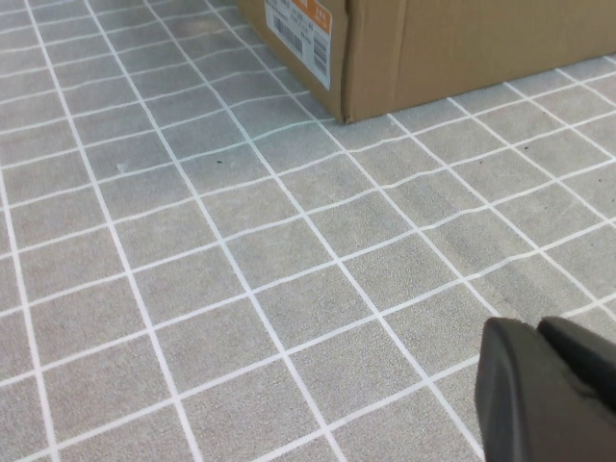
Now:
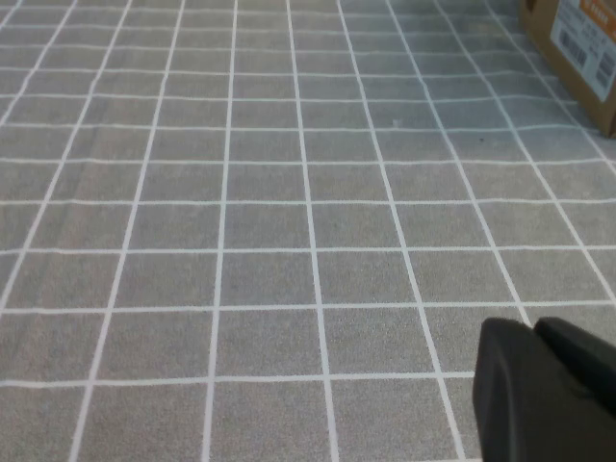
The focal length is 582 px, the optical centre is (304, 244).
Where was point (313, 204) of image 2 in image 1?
[31, 306]
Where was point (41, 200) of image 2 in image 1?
out of view
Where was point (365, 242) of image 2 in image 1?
[102, 336]
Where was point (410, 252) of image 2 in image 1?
[157, 331]
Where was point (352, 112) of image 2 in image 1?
[68, 166]
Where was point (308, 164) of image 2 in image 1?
[20, 252]
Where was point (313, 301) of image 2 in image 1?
[44, 444]
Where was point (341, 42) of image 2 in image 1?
[44, 80]
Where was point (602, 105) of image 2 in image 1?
[328, 92]
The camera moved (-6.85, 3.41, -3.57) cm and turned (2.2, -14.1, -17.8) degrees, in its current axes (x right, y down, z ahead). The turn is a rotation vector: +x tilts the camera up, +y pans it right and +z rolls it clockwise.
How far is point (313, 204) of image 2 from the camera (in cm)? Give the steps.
In image 1: (31, 306)
Lens distortion: small
Corrected for the turn = (31, 306) rotated by (-2.2, 14.1, 17.8) degrees = (180, 264)
Parallax in x = 180 − 313 = -133 px
Pixels from centre = 180 − 304 = -124 px
Depth = (focal length × move right − pixels from centre × move ahead) / parallax = (582 × (-6.85) − (-124) × (-3.57)) / (-133) = (-3986.7 − 442.68) / (-133) = -4429.38 / (-133) = 33.3 cm
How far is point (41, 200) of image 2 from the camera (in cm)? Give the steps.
In image 1: out of view, so can't triangulate
Depth by eye ≈ 33.6 cm
